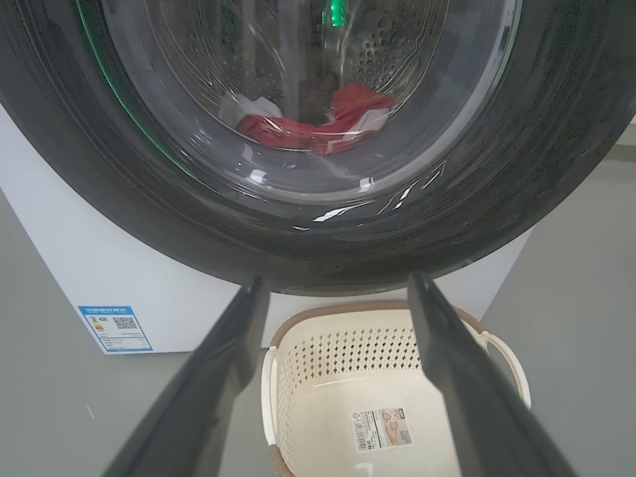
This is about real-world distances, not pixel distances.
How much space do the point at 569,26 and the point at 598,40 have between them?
24mm

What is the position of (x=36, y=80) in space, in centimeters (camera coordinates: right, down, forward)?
(-19.3, -10.8, 23.7)

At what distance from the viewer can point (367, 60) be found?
1.184 ft

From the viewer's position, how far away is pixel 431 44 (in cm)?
31.0

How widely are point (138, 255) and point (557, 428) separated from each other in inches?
23.77

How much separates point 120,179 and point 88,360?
39.6 centimetres

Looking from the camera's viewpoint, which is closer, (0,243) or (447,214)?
(447,214)

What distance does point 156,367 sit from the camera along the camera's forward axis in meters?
0.543

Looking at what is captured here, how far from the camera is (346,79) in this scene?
0.380 metres

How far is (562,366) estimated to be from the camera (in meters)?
0.551

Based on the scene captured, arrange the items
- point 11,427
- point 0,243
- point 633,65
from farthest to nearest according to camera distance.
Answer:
point 0,243 > point 11,427 > point 633,65

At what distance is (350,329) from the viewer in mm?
483

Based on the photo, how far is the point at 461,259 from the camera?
1.147ft

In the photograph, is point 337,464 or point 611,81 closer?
point 611,81

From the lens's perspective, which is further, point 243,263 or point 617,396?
point 617,396

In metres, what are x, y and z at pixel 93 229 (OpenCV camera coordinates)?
(-0.230, -0.009, 0.365)

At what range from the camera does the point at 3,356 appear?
0.544 m

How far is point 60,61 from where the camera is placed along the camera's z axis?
0.238 metres

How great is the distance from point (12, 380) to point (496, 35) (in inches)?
29.23

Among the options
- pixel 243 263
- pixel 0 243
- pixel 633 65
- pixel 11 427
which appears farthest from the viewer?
pixel 0 243

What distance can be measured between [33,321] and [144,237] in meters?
0.430

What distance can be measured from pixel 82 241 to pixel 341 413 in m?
0.386

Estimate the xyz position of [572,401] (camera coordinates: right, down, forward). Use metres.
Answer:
(0.387, 0.250, 0.508)
